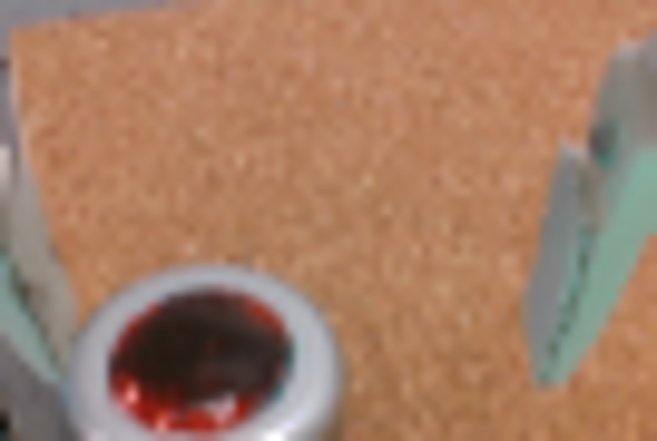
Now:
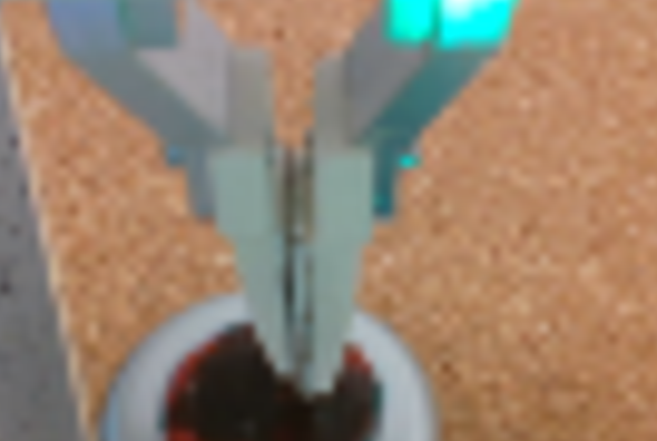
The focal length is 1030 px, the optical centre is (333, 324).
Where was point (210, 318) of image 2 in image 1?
[156, 289]
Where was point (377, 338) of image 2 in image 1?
[297, 307]
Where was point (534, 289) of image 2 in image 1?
[458, 278]
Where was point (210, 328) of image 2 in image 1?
[155, 297]
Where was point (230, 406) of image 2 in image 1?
[164, 357]
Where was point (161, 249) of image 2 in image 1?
[134, 244]
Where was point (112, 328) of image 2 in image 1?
[87, 308]
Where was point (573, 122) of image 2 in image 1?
[507, 137]
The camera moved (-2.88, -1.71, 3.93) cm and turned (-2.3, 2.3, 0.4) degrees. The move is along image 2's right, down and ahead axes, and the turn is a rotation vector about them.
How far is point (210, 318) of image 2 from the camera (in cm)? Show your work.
Match in image 1: (156, 289)
Lens distortion: small
Corrected for the turn = (156, 289) rotated by (2.3, -2.3, -0.4) degrees = (112, 248)
Shift in x = 112 - 210 = -98 px
Pixels from centre = 112 - 333 = -221 px
Depth = (focal length * move right - pixels from centre * move ahead) / shift = (1030 * (-2.88) - (-221) * 3.93) / (-98) = (-2966.4 - (-868.53)) / (-98) = -2097.87 / (-98) = 21.4 cm
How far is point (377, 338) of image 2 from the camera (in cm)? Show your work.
Match in image 1: (297, 307)
Lens distortion: small
Corrected for the turn = (297, 307) rotated by (2.3, -2.3, -0.4) degrees = (255, 266)
Shift in x = 255 - 377 = -122 px
Pixels from centre = 255 - 333 = -78 px
Depth = (focal length * move right - pixels from centre * move ahead) / shift = (1030 * (-2.88) - (-78) * 3.93) / (-122) = (-2966.4 - (-306.54)) / (-122) = -2659.86 / (-122) = 21.8 cm
